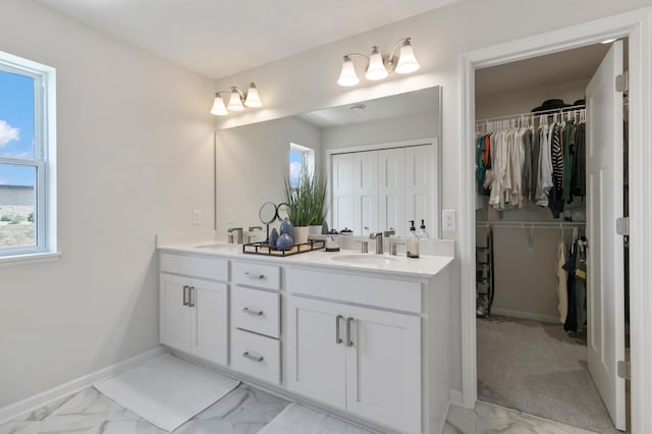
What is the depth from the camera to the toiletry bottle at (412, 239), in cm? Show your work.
Edge pixels: (412, 220), (412, 258)
Physical size parallel to the image plane ~ 23.1 cm
Size in pixels = 258 - 220 = 38 px
Focal length ~ 320 px
Depth = focal length * physical size / size in pixels = 320 * 23.1 / 38 = 194.5 cm
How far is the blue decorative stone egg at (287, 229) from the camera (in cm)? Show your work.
Edge pixels: (286, 217), (294, 240)
Physical size parallel to the image plane ~ 16.9 cm
Size in pixels = sqrt((294 - 286)**2 + (240 - 217)**2) = 24 px
Depth = focal length * physical size / size in pixels = 320 * 16.9 / 24 = 225.3 cm
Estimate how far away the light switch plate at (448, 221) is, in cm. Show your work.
Edge pixels: (448, 209), (448, 230)
Physical size parallel to the image plane ~ 13.0 cm
Size in pixels = 230 - 209 = 21 px
Depth = focal length * physical size / size in pixels = 320 * 13.0 / 21 = 198.1 cm
